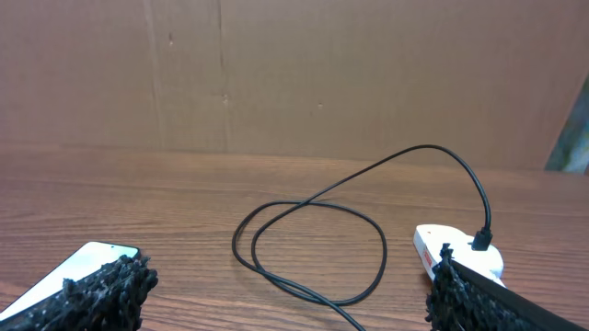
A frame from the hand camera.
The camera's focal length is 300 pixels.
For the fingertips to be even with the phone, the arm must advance 20.1 cm.
